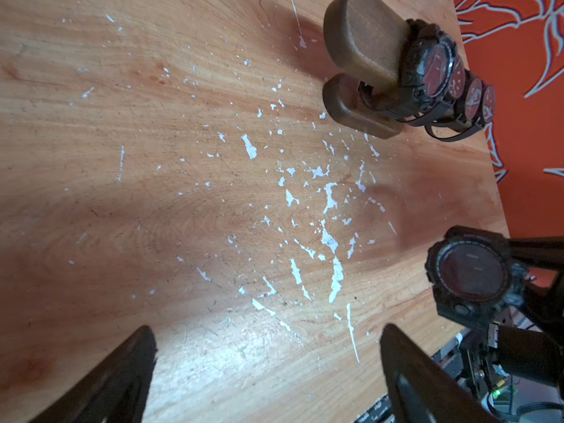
From the tips of the fingers, how far is it to the watch near (470,274), in cm? Answer: Approximately 17.5 centimeters
